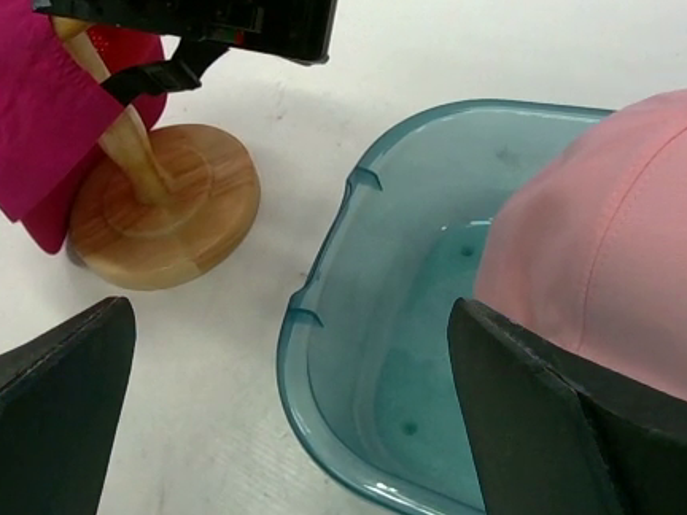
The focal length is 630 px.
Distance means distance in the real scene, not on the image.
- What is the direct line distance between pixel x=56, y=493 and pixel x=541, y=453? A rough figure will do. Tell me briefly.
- roughly 77 mm
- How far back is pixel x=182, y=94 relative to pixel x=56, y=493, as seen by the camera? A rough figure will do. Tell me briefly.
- 478 mm farther.
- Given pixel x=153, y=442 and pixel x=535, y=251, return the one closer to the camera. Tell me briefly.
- Pixel x=535, y=251 is closer to the camera.
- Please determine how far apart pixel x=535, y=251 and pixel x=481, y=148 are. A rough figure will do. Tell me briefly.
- Around 108 mm, point to point.
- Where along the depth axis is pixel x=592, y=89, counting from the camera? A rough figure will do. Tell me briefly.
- Depth: 494 mm.
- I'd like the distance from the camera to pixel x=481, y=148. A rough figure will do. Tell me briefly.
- Pixel x=481, y=148 sits about 404 mm away.
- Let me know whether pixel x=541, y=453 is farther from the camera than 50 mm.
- Yes.
